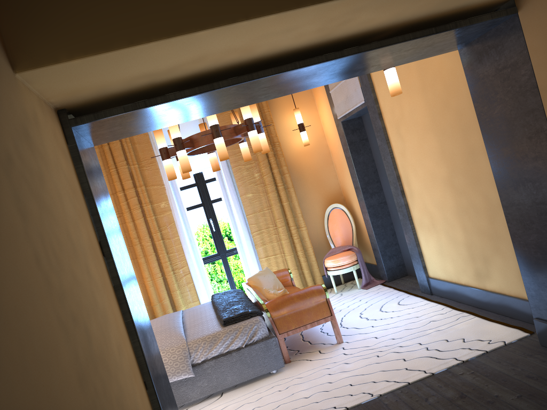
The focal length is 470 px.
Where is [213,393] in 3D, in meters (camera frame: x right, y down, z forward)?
(-0.51, 1.53, 4.05)

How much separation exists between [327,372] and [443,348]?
935mm

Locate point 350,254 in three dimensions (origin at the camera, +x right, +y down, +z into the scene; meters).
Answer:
(1.01, 0.52, 6.17)

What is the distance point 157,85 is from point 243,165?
4207mm

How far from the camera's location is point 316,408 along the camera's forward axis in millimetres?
3328

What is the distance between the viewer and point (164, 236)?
6.25 m

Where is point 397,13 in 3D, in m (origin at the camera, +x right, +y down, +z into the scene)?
(0.60, -0.97, 2.27)

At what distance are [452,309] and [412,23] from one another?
9.41ft

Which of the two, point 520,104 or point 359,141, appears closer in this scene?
point 520,104

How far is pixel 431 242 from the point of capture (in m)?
4.80

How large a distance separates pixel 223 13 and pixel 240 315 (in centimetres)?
298

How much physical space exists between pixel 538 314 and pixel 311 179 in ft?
13.0

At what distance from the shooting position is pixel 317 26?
2099 mm

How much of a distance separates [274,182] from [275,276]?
1492mm

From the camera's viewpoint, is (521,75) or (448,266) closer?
(521,75)

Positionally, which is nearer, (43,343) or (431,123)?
(43,343)

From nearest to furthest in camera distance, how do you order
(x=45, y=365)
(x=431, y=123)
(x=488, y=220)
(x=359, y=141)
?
(x=45, y=365), (x=488, y=220), (x=431, y=123), (x=359, y=141)

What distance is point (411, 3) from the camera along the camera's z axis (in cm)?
218

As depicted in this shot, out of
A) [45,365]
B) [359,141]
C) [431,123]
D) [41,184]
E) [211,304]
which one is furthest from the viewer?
[359,141]

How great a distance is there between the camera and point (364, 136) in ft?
20.0

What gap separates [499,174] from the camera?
3177 mm

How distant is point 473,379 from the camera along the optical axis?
311cm

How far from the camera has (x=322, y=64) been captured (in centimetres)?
245
